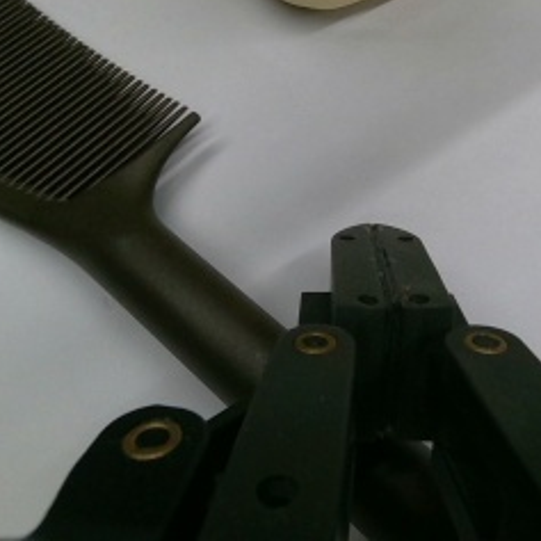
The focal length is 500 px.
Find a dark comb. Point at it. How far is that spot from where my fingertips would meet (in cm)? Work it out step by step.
Where the fingertips would meet: at (382, 275), depth ≈ 11.2 cm
Dark comb: at (23, 119), depth ≈ 12.8 cm
Forward = object depth - fingertip depth = 12.8 - 11.2 = 1.6 cm
Right of the fingertips ≈ -9.2 cm
Down from the fingertips ≈ -4.0 cm
Distance = √(forward² + right² + down²) = √(1.6² + (-9.2)² + (-4.0)²) = 10.2 cm
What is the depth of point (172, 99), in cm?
13.3
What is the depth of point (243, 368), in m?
0.086
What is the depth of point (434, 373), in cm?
7.6
